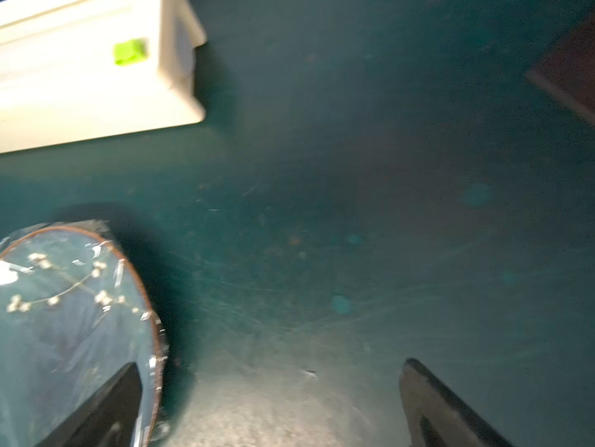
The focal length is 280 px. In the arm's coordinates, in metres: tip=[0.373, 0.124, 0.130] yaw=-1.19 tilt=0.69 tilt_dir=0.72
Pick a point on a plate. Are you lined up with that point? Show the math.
Plate: at (51, 335)
Spot straight below the gripper: (306, 333)
Gap right in the image ≈ -0.235 m
Gap up in the image ≈ -0.011 m
Image right, in the arm's axes = (cos(yaw), sin(yaw)) = (cos(-1.19), sin(-1.19)) = (0.372, -0.928)
Image up, in the arm's axes = (-sin(yaw), cos(yaw)) = (0.928, 0.372)
Move = gap right · image right + gap up · image up = -0.235 · (0.372, -0.928) + (-0.011) · (0.928, 0.372) = (-0.098, 0.214) m
Goal = tip + move = (0.373, 0.124) + (-0.098, 0.214) = (0.275, 0.338) m
Length of the move = √((-0.098)² + 0.214²) = 0.235 m
Lined up (within 0.02 m)? 0.235 ≥ 0.02, so no
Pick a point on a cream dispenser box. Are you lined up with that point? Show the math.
Cream dispenser box: at (30, 84)
Spot straight below the gripper: (306, 333)
Gap right in the image ≈ -0.206 m
Gap up in the image ≈ 0.179 m
Image right, in the arm's axes = (cos(yaw), sin(yaw)) = (cos(-1.19), sin(-1.19)) = (0.372, -0.928)
Image up, in the arm's axes = (-sin(yaw), cos(yaw)) = (0.928, 0.372)
Move = gap right · image right + gap up · image up = -0.206 · (0.372, -0.928) + 0.179 · (0.928, 0.372) = (0.089, 0.258) m
Goal = tip + move = (0.373, 0.124) + (0.089, 0.258) = (0.462, 0.382) m
Length of the move = √(0.089² + 0.258²) = 0.273 m
Lined up (within 0.02 m)? 0.273 ≥ 0.02, so no
